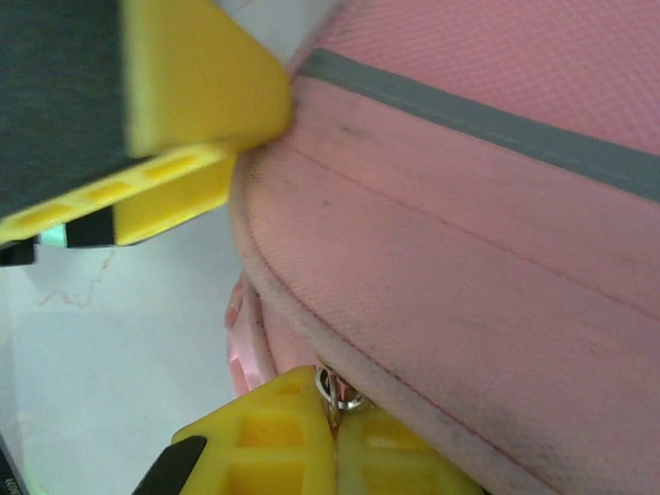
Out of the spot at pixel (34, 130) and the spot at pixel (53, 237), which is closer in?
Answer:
the spot at pixel (34, 130)
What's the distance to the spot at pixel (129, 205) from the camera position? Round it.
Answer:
14 cm
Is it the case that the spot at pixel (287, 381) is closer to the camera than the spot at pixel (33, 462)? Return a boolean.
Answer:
true
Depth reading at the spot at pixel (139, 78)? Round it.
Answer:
6 cm
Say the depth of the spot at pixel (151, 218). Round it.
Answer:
14 cm
